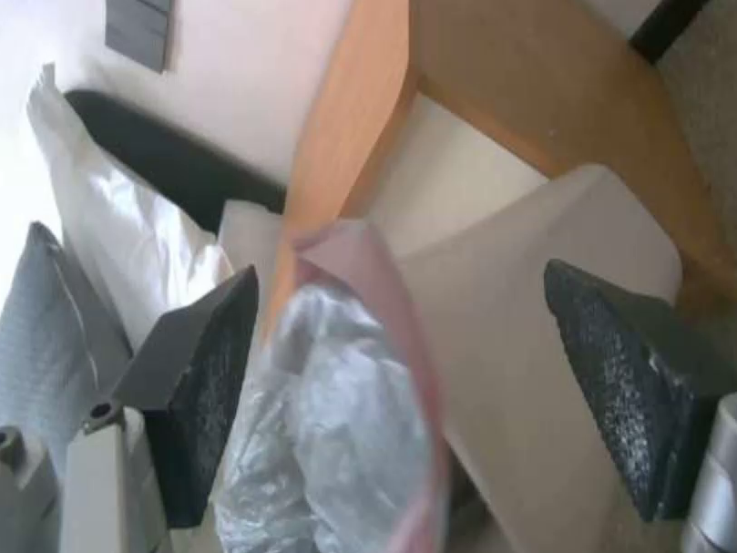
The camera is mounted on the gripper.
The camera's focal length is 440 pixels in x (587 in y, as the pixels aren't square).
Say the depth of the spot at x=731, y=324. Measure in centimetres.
50.5 centimetres

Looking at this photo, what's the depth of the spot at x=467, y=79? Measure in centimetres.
37.6 centimetres

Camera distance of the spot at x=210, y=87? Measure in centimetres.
74.2 centimetres

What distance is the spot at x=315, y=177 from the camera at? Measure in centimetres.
56.5 centimetres

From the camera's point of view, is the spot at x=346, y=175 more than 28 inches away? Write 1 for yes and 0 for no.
0

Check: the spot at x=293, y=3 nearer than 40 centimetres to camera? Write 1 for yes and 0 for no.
0

